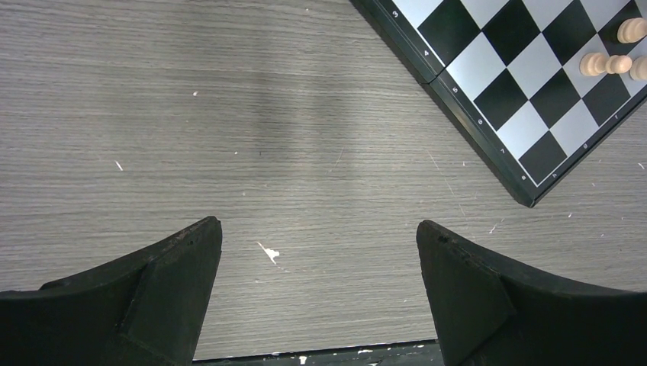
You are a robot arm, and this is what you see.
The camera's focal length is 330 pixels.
Could you tell me how far to the left or right the square black-and-pale-grey checked chessboard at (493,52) is from the fingers?
A: 0.116 m left
B: 0.116 m right
=> B
The square black-and-pale-grey checked chessboard — how far ahead of the fingertips along the approach axis?
A: 0.126 m
B: 0.494 m
C: 0.249 m
D: 0.978 m
=> A
Which way is the pale beige pawn at (596,64) from the fingertips, left or right, and how far?
A: 0.190 m left
B: 0.190 m right
=> B
What forward advance puts the fingertips level with the pale beige pawn at (596,64)?
A: 0.246 m
B: 0.125 m
C: 0.483 m
D: 0.064 m
=> B
